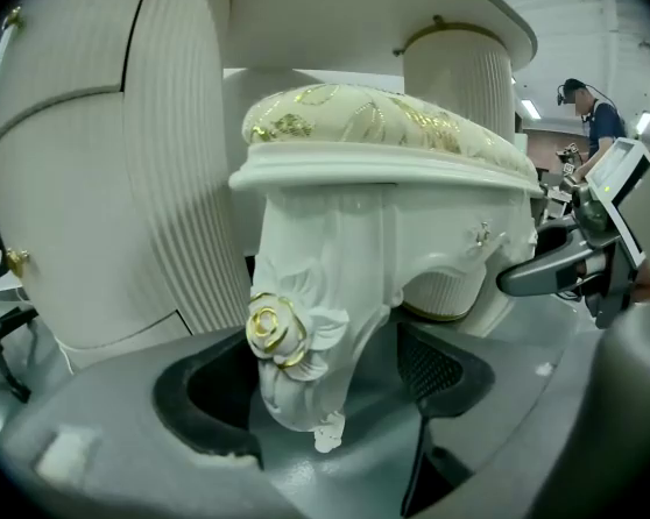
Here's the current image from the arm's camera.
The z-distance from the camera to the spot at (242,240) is 25 inches.
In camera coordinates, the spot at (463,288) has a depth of 15 inches.
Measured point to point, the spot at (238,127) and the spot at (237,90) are 5 inches apart.
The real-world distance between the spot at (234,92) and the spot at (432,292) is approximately 33 inches.
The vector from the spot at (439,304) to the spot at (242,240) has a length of 26 inches.
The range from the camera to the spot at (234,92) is 15 inches.
